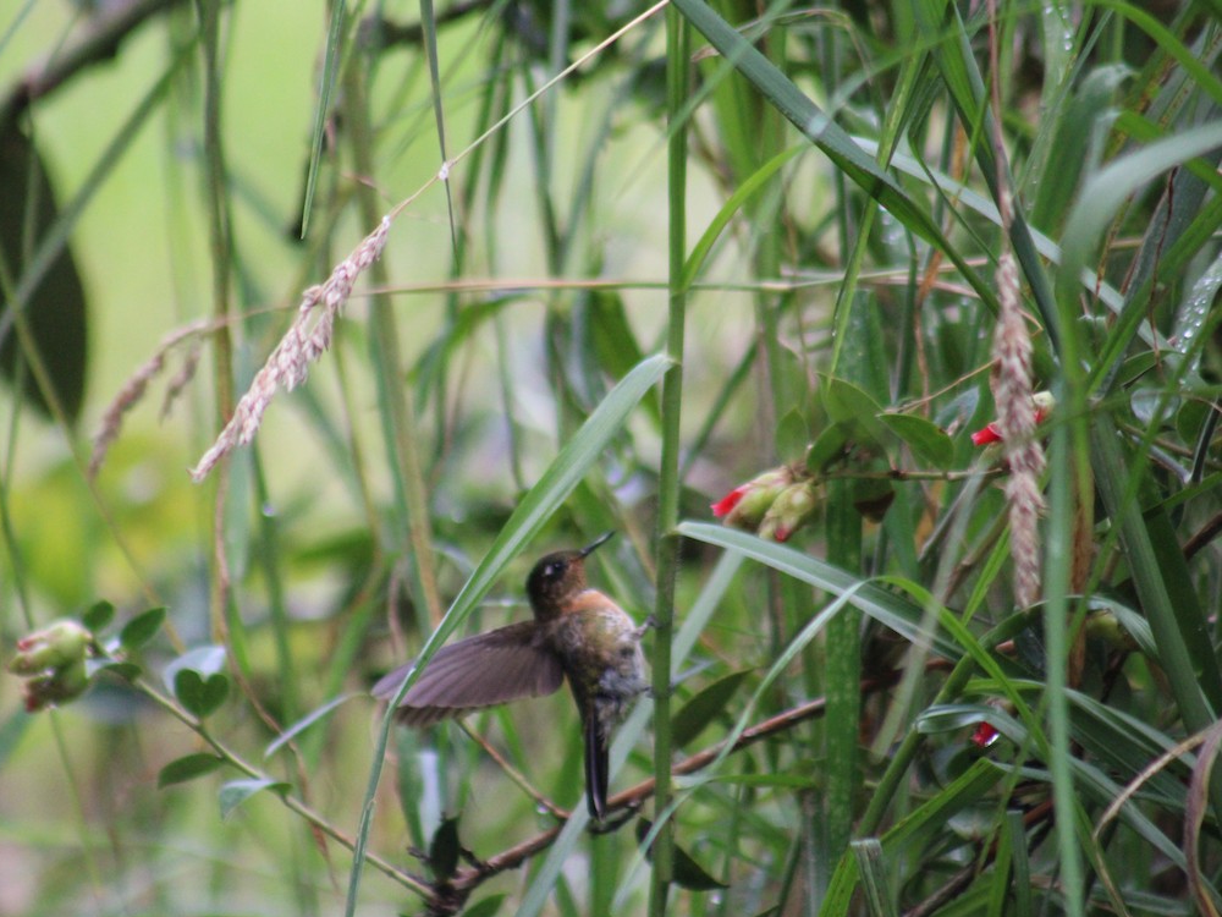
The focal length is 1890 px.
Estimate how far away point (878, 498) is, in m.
0.45
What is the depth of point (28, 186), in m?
0.78
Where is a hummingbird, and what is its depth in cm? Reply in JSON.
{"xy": [541, 663], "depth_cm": 54.6}
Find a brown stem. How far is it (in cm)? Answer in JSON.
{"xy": [628, 800], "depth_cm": 48.4}
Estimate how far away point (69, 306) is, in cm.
75.8
